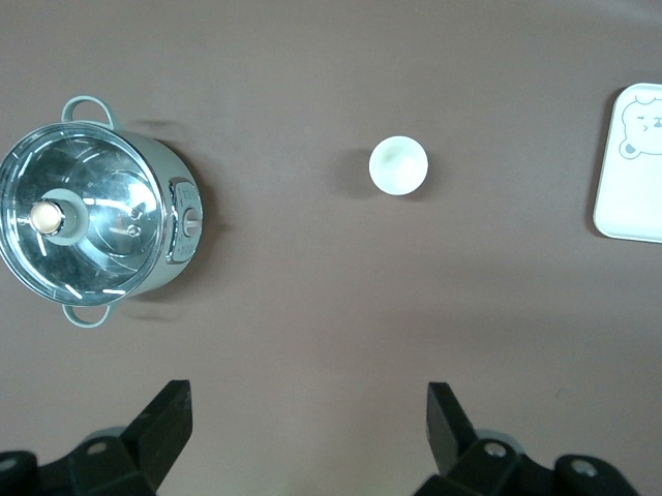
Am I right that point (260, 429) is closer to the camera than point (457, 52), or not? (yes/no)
No.
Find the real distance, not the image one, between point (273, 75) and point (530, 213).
I'd say 44.3 cm.
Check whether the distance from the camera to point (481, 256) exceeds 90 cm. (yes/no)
No.
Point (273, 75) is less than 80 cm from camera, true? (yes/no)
Yes.
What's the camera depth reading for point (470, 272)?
It's roughly 62.2 cm from the lens.
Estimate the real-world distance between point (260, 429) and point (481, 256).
Approximately 46.4 cm.
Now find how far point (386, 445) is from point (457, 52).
Looks like 63.1 cm.
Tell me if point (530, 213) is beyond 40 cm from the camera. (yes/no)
Yes.
